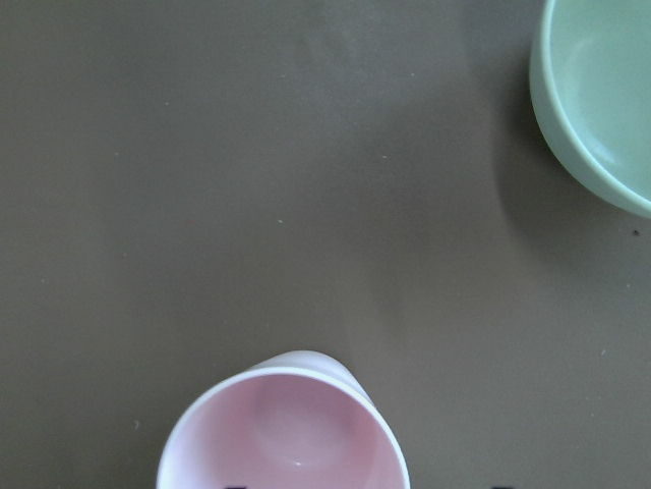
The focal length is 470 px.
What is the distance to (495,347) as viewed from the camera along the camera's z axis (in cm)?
22.3

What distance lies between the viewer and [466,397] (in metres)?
0.222

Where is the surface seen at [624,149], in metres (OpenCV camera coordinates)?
(0.139, -0.044, 0.219)

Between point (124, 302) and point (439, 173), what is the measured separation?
0.542 feet

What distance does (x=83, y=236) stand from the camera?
23.1 centimetres

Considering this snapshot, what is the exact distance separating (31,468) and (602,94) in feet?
1.073

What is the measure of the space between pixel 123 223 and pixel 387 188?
13.0 centimetres

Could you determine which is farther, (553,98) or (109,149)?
(109,149)

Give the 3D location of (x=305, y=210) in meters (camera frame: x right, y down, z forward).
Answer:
(-0.010, -0.016, 0.228)

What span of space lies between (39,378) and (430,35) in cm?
25.4

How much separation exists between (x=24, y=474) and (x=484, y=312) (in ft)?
0.773

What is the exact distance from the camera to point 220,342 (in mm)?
227

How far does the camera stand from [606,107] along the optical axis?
221mm

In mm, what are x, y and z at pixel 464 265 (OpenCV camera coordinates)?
(66, 11, 225)

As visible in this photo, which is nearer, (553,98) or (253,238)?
(553,98)

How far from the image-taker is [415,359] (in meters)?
0.224

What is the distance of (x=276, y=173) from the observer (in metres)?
0.230

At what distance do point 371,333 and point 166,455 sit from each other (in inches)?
4.31

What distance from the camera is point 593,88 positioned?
221mm

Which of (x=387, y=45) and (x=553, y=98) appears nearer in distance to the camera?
(x=553, y=98)

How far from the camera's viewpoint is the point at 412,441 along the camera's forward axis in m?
0.222
